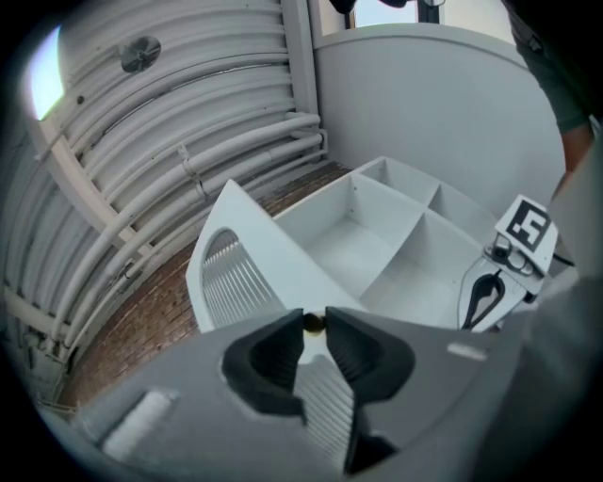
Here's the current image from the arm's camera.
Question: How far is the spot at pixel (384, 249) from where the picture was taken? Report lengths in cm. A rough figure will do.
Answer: ~60 cm.

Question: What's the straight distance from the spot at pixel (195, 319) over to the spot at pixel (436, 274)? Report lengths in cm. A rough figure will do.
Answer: ~113 cm.

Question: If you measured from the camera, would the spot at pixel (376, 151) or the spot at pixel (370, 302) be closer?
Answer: The spot at pixel (370, 302).

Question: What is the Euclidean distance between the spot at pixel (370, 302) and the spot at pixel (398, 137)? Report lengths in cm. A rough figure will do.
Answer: ~106 cm.

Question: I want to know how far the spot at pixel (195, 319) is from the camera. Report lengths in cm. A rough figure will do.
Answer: ~54 cm.

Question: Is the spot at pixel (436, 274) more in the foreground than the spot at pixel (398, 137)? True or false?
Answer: True.

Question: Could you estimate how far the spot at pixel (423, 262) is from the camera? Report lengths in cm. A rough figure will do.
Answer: ~50 cm.

